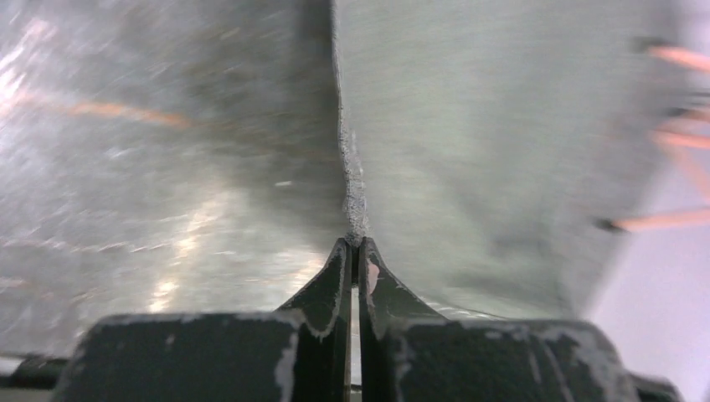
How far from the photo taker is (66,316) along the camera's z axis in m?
0.222

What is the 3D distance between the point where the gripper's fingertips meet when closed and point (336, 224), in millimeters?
171

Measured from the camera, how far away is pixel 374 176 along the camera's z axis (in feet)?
1.040

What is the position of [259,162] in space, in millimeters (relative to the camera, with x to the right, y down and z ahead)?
(-74, -29, 264)

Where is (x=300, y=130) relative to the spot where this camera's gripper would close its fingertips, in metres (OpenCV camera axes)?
(-0.044, -0.073, 0.126)

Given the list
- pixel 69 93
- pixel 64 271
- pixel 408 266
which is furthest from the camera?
pixel 408 266

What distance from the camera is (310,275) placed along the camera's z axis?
319 millimetres

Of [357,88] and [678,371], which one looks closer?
[357,88]

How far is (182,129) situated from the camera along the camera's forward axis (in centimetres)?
23.0

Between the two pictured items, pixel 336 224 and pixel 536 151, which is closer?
pixel 336 224

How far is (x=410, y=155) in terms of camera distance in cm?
33.5

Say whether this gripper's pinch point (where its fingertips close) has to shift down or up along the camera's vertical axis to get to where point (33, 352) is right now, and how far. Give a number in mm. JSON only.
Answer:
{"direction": "down", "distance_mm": 73}

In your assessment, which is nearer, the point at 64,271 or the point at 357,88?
the point at 64,271

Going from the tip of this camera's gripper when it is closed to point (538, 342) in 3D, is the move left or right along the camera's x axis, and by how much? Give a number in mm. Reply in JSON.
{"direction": "right", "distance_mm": 18}

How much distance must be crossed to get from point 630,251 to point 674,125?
0.849 ft

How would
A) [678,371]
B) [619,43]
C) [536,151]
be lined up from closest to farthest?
[536,151] → [619,43] → [678,371]

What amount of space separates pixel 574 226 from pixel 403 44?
1.515 feet

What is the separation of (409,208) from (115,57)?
0.831ft

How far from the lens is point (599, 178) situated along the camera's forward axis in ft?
1.945

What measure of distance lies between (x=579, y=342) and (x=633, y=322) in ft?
2.851

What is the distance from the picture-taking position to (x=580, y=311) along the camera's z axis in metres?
0.717

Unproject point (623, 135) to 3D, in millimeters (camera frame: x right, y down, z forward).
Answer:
(439, -112, 599)

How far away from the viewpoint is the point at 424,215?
36.5 cm

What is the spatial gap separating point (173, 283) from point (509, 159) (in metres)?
0.367

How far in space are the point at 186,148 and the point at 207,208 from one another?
0.145 feet

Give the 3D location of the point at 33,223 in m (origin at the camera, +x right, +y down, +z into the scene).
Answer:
(-0.183, 0.012, 0.201)

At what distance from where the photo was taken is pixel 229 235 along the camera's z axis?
26.7 cm
